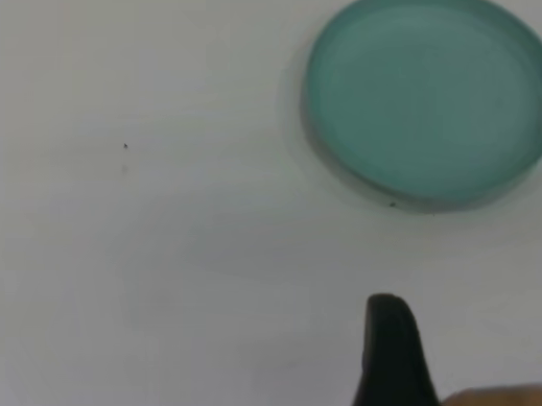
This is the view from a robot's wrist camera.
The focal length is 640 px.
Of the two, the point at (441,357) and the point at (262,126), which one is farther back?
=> The point at (262,126) is further.
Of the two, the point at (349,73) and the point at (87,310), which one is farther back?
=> The point at (349,73) is further.
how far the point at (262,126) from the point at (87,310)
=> Around 19.1 cm.
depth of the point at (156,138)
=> The camera is 50.5 cm from the point at (156,138).
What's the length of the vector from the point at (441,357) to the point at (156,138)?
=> Somewhere around 26.7 cm.
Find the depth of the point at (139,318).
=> Estimated at 44.5 cm.
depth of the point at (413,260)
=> It's roughly 46.2 cm from the lens.
